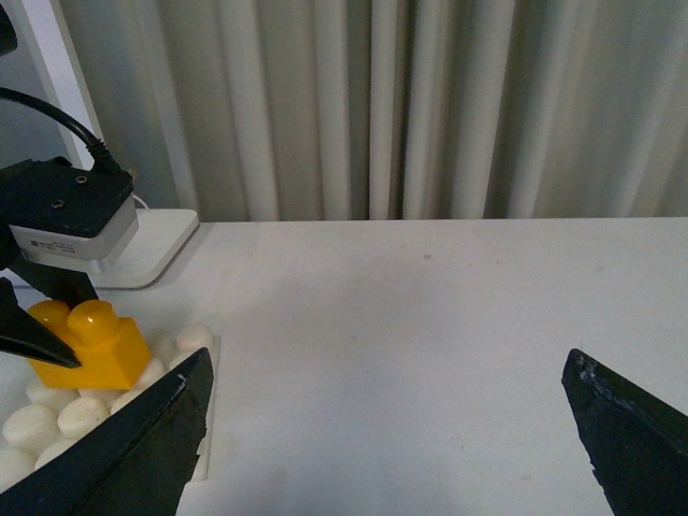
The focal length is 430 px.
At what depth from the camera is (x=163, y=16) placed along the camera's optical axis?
0.477 m

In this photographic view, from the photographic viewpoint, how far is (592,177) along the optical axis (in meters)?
0.557

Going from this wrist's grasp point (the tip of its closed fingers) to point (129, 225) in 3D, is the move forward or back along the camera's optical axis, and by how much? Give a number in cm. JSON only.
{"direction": "forward", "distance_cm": 12.2}

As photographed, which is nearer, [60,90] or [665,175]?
[60,90]

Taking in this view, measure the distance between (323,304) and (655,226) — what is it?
457 mm

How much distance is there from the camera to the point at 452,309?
399 mm

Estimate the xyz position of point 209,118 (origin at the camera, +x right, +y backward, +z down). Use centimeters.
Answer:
(-17.3, -54.4, -18.5)

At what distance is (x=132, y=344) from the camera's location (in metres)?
0.274

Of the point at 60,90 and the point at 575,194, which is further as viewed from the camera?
the point at 575,194

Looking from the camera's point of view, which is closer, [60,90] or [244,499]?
[244,499]

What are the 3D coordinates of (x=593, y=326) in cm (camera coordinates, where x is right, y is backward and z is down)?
(21.8, -37.1, 5.5)

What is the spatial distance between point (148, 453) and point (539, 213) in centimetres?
59.4

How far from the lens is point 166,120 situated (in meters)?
0.522

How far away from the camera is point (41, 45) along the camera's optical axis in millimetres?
414

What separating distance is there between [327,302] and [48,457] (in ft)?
0.782

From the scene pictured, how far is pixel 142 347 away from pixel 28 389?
3.02 inches

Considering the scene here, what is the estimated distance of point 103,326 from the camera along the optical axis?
0.249 m

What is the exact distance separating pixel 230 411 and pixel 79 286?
0.127m

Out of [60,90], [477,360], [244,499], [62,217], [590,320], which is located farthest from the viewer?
[60,90]

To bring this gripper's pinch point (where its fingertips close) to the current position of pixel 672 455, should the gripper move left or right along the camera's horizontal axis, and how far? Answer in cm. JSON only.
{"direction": "right", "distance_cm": 4.6}

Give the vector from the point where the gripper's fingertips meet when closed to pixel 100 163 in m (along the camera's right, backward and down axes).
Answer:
(-0.133, -0.117, -0.074)

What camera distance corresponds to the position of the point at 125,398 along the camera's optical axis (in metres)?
0.280

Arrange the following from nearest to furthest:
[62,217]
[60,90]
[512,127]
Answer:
1. [62,217]
2. [60,90]
3. [512,127]

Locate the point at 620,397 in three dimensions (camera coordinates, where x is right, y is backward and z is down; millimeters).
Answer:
(52, -80, 25)

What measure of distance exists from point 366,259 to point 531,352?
203 millimetres

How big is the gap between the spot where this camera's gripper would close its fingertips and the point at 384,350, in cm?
25.6

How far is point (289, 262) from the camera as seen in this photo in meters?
0.481
